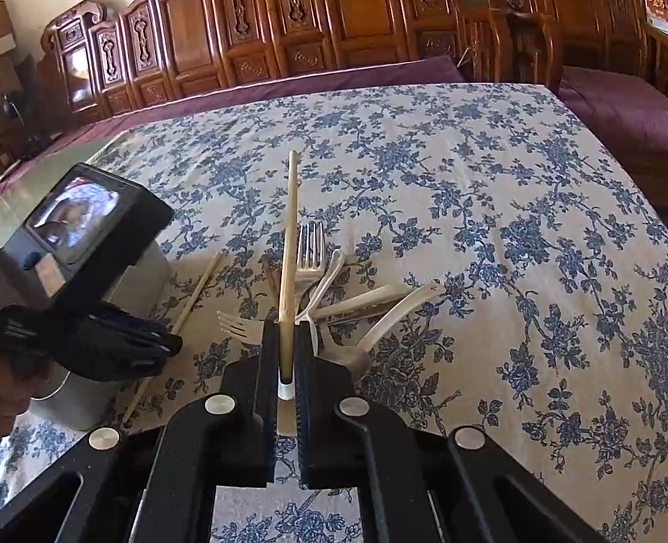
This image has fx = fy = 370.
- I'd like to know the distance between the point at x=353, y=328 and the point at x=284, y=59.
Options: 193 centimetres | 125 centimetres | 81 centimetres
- 125 centimetres
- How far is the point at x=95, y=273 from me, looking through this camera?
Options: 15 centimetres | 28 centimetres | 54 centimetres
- 15 centimetres
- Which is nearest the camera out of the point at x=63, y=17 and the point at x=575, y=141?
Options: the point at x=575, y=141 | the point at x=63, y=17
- the point at x=575, y=141
